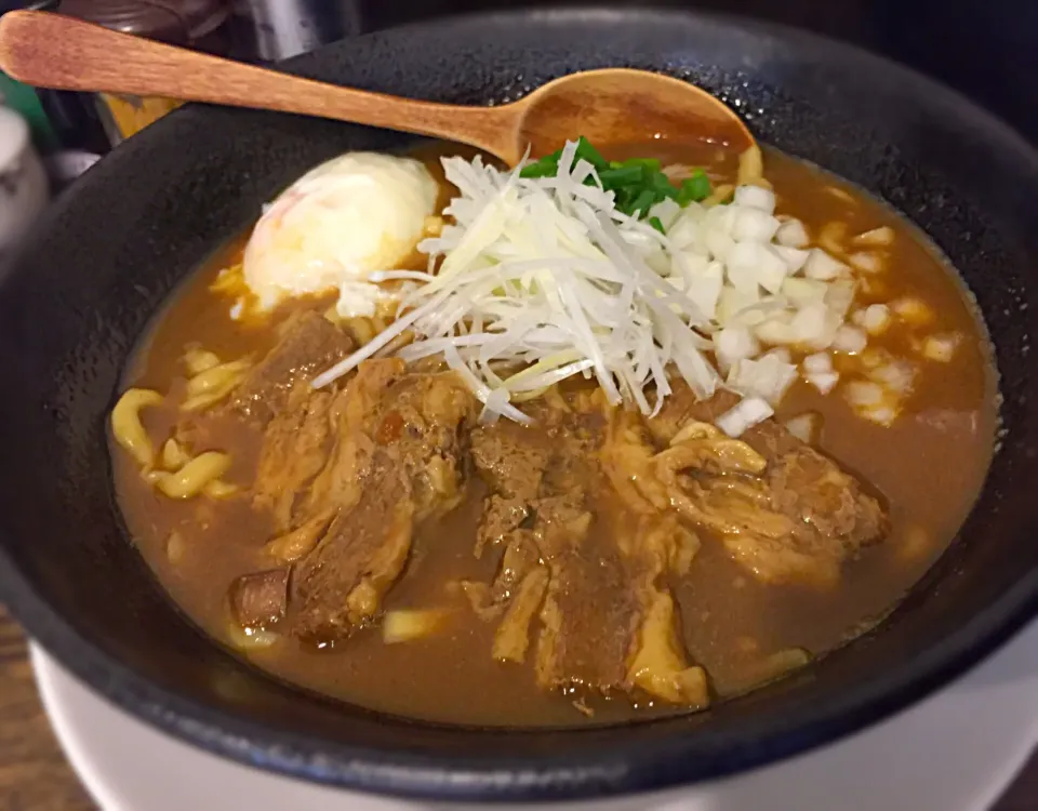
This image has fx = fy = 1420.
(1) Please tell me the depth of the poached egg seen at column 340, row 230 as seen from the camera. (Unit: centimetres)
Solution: 29.8 cm
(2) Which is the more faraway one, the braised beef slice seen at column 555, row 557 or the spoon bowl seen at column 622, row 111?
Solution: the spoon bowl
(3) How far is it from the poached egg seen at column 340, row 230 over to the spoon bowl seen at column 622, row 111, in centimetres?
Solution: 7.1 cm
